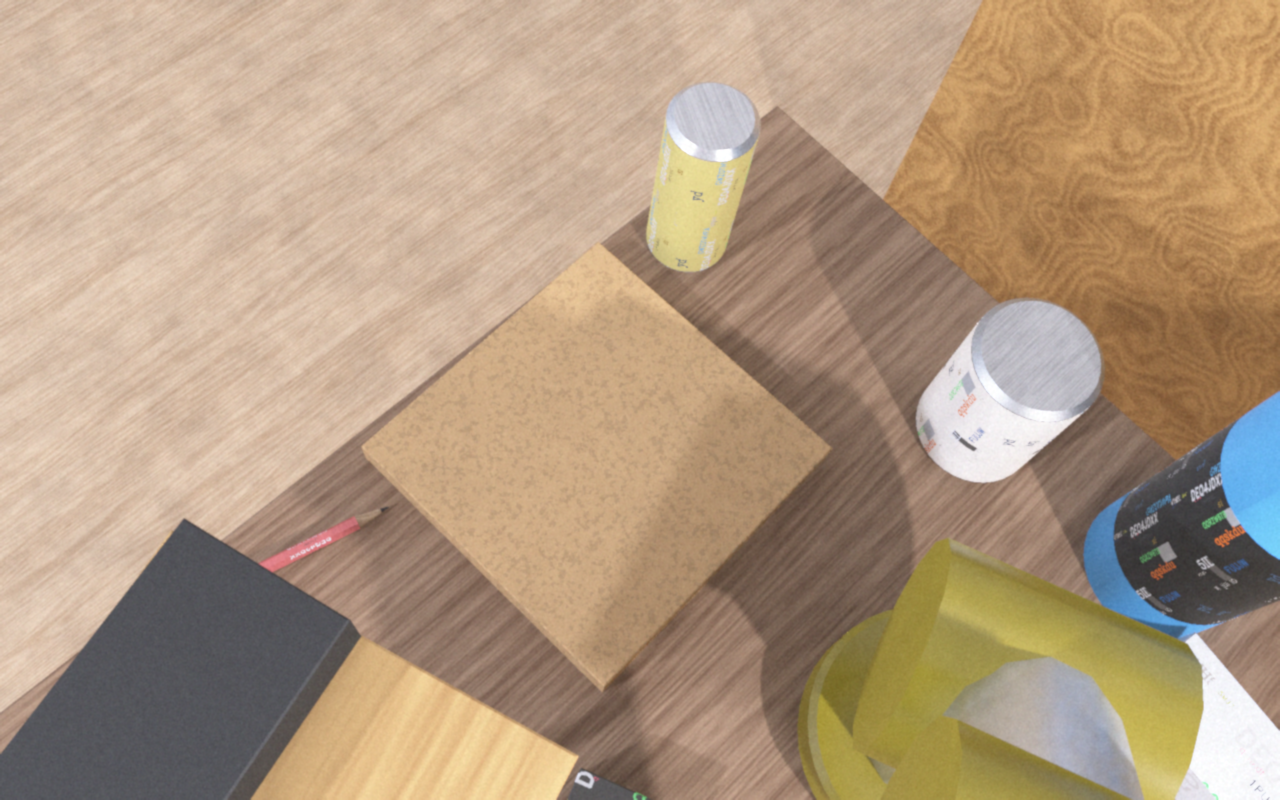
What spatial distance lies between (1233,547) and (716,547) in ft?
0.869

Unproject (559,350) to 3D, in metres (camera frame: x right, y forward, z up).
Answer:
(-0.049, 0.715, 0.030)

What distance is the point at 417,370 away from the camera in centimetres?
154.7

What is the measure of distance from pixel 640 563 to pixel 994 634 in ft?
0.775

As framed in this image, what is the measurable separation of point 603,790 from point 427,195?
118.5 centimetres

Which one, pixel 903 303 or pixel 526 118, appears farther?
pixel 526 118

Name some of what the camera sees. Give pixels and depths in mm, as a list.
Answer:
- box (597, 461): 690 mm

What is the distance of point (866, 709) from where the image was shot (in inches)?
21.19

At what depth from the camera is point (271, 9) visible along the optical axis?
1749 millimetres

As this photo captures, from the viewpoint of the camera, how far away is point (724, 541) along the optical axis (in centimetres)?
67.8

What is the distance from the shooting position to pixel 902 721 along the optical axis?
48.4cm

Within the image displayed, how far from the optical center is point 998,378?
0.632m

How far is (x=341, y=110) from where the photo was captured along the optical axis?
1.691 meters

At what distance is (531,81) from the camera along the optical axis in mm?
1737

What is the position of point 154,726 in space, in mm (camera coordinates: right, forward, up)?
(-157, 384, -106)

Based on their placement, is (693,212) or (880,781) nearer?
(880,781)

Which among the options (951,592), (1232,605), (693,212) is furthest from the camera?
(693,212)

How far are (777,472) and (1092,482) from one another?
20.3cm
